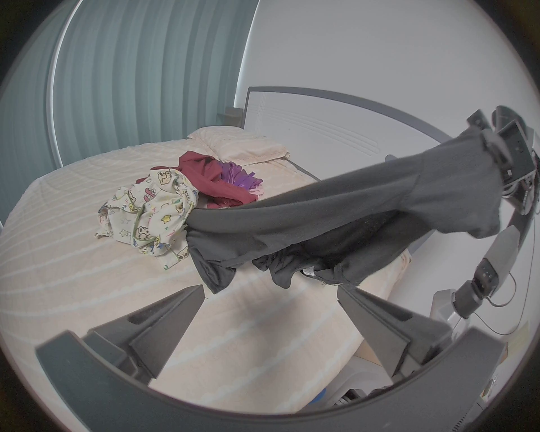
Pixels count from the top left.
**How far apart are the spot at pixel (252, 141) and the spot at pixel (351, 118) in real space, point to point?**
~51.4 centimeters

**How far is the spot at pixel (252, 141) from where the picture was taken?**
~76.5 centimeters

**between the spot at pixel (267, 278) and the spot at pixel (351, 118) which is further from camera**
The spot at pixel (351, 118)

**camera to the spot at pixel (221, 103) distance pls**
~125.3 centimeters

